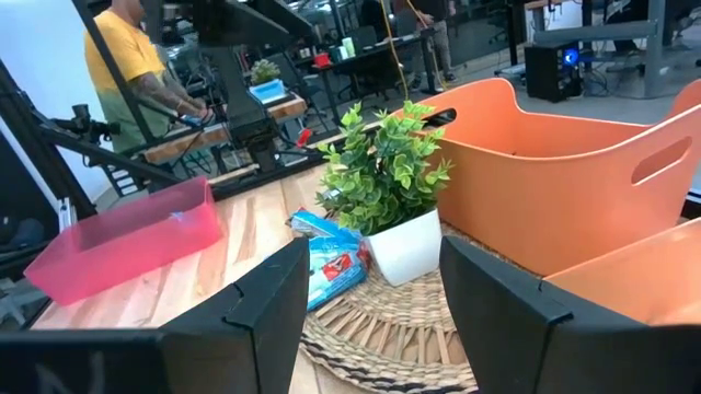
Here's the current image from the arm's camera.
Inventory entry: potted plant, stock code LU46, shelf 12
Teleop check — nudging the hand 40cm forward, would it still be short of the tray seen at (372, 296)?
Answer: Nope
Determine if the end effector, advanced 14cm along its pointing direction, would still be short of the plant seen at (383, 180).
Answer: Yep
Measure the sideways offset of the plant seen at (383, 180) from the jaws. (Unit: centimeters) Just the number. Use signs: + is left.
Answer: -1.7
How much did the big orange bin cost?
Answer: Can't tell from the photo.
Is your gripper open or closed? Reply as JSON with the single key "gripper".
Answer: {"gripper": "open"}
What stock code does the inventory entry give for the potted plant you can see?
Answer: The stock code given for the potted plant is LU46.
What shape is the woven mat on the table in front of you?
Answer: The woven mat is round.
